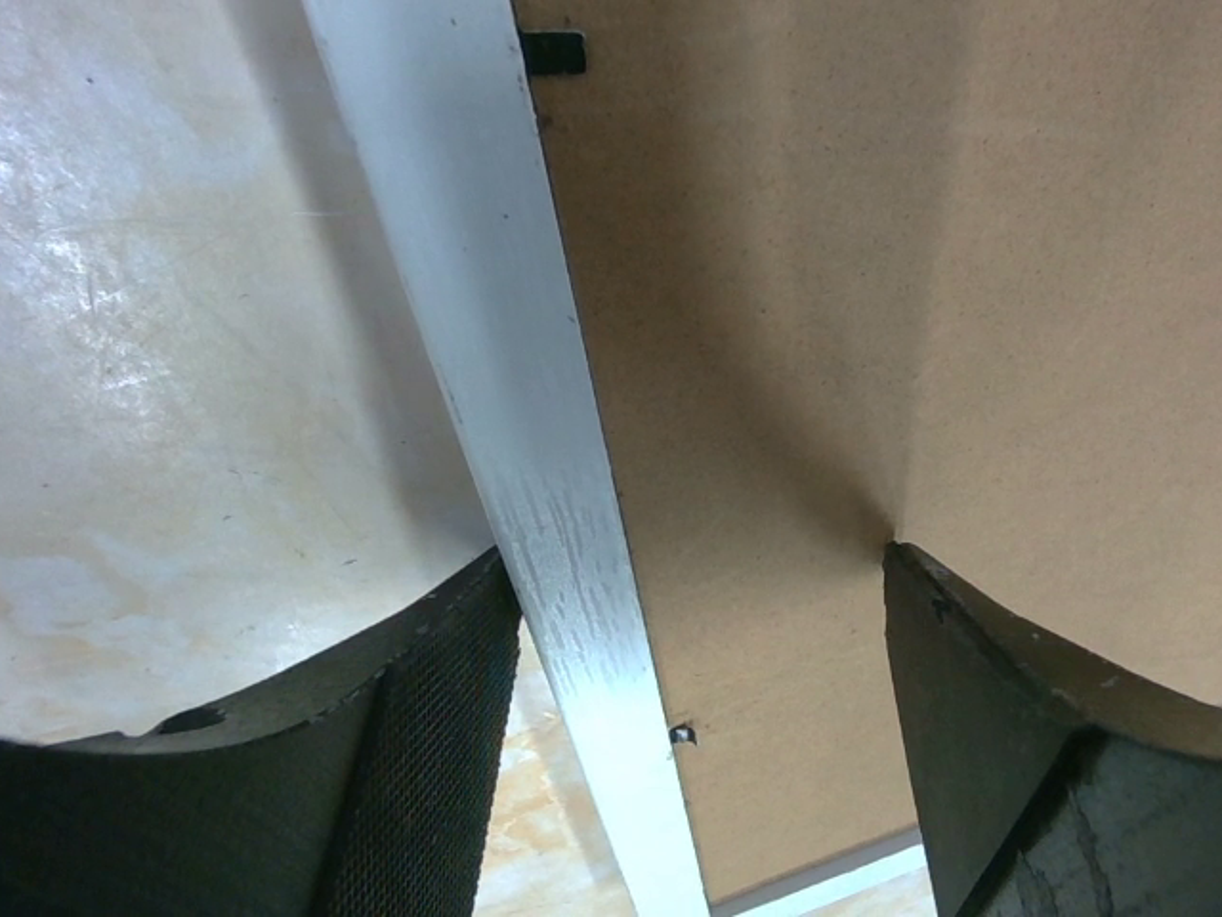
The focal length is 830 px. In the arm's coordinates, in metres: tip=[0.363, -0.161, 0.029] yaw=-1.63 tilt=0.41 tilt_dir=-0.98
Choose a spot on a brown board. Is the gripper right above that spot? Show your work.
Brown board: pixel (1039, 266)
Spot straight below the gripper: (707, 565)
Error right in the image ≈ 0.052 m
Error up in the image ≈ 0.053 m
Image right, in the arm's axes = (cos(yaw), sin(yaw)) = (cos(-1.63), sin(-1.63)) = (-0.059, -0.998)
Image up, in the arm's axes = (-sin(yaw), cos(yaw)) = (0.998, -0.059)
Move = error right × image right + error up × image up = 0.052 × (-0.059, -0.998) + 0.053 × (0.998, -0.059) = (0.050, -0.055) m
Target = tip + move = (0.363, -0.161) + (0.050, -0.055) = (0.413, -0.216) m
Length of the move = √(0.050² + (-0.055)²) = 0.074 m
Lined up (within 0.02 m)? 0.074 ≥ 0.02, so no
